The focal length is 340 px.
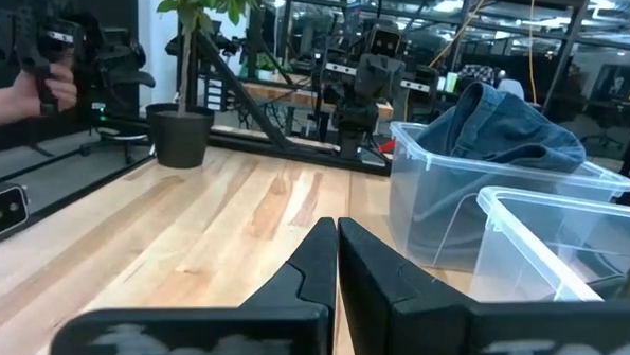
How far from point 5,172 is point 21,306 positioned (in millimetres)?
2778

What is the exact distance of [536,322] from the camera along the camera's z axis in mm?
34

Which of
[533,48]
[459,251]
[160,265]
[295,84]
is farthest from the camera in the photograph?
[533,48]

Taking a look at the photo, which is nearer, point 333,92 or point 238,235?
point 238,235

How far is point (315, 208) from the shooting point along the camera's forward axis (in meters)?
0.548

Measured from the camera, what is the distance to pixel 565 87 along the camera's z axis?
3803 mm

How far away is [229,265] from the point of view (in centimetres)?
38.5

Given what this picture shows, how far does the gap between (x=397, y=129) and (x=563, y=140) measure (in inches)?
7.95

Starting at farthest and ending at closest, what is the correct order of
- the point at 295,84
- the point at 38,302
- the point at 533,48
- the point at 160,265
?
the point at 533,48, the point at 295,84, the point at 160,265, the point at 38,302

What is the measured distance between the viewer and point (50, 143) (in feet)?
9.582

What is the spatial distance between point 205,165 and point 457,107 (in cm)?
44.4

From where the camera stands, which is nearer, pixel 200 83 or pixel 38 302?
pixel 38 302

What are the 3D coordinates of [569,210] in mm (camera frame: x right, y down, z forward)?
(216, 28, 292)

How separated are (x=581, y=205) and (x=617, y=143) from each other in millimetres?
4568

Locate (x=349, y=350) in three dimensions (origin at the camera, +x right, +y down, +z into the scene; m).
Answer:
(0.031, 0.152, 0.301)

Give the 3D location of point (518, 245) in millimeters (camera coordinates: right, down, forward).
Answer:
(132, 44, 224)

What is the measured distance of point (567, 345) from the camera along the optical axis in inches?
1.38

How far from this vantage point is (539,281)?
20.3 cm

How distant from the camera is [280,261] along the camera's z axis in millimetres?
404

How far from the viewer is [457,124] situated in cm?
48.0

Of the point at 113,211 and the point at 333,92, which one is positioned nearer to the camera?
the point at 113,211

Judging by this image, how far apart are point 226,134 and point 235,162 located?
149 mm

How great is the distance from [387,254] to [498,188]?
0.264m
